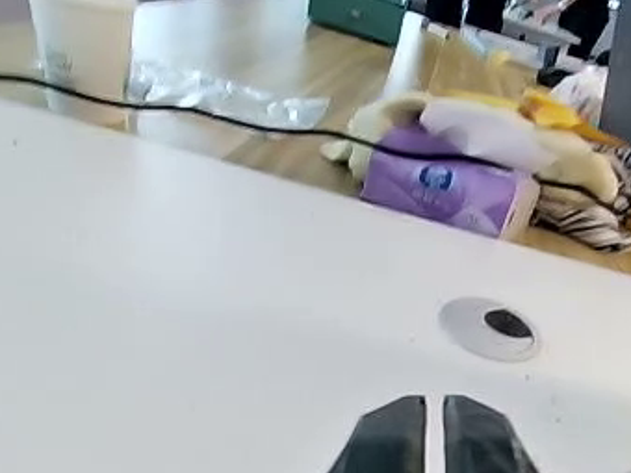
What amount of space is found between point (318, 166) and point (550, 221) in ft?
0.67

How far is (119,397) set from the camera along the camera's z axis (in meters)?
0.21

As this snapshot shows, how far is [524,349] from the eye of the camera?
11.02 inches

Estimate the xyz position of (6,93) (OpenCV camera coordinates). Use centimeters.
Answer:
(-22.1, -9.8, 49.4)

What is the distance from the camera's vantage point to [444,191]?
43.3cm

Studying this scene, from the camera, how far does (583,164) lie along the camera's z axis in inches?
17.51

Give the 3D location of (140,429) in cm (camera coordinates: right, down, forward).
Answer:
(-6.1, 6.8, 20.1)

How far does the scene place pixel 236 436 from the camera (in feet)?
0.66

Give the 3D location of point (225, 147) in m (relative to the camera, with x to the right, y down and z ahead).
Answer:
(-0.068, -0.067, 0.490)

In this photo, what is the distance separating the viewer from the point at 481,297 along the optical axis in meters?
0.32

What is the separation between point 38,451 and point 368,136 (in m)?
0.35

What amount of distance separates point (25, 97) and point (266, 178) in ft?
0.65

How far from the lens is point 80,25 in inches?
18.91

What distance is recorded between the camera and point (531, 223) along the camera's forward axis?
18.72 inches

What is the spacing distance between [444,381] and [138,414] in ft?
0.42

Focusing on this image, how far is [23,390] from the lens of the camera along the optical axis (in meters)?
0.21

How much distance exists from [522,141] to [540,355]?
20.5 cm
